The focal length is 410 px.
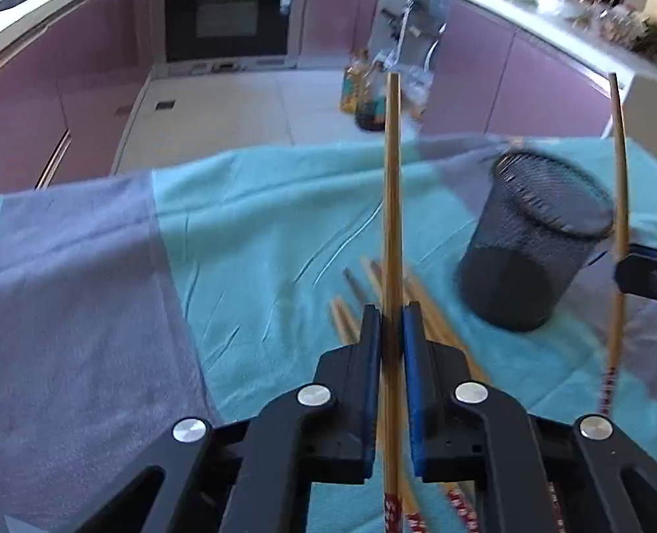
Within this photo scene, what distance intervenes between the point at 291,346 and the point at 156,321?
88 mm

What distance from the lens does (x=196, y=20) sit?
1903 mm

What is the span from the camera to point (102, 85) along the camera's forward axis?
1.218 meters

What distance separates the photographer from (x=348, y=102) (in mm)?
1896

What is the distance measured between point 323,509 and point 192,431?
14.0 centimetres

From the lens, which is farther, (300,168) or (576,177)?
(300,168)

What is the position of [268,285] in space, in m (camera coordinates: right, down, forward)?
(-0.041, 0.013, 0.271)

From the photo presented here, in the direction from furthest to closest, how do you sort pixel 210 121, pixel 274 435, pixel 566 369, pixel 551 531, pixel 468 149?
1. pixel 210 121
2. pixel 468 149
3. pixel 566 369
4. pixel 274 435
5. pixel 551 531

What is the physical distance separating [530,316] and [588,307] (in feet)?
0.265

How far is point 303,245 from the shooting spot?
29.5 cm

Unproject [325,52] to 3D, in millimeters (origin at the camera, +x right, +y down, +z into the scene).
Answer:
(-50, -1303, 2242)

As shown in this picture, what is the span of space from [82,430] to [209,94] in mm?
2150

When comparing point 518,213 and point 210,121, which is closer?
point 518,213

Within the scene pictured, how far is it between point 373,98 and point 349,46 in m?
0.758

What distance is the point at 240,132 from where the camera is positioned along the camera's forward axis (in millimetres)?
1764

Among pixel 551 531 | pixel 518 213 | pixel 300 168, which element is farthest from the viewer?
pixel 300 168

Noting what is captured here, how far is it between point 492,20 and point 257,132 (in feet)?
3.754

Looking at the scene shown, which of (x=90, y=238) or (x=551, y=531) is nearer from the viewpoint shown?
(x=551, y=531)

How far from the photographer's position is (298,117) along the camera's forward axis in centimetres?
188.9

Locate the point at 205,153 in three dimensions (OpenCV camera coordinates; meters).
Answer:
(-0.536, -0.462, 1.625)

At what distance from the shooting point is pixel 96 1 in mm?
1010

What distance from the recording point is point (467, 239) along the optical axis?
0.316m

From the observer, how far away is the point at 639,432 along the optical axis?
196 mm
